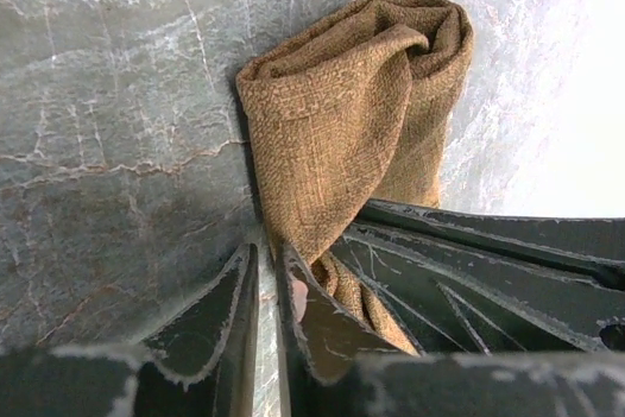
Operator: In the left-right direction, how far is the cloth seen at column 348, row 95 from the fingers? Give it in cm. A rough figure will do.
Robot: 2 right
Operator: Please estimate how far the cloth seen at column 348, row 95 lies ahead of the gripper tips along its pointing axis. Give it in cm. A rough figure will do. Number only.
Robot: 2
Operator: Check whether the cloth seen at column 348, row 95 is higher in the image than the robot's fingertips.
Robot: yes
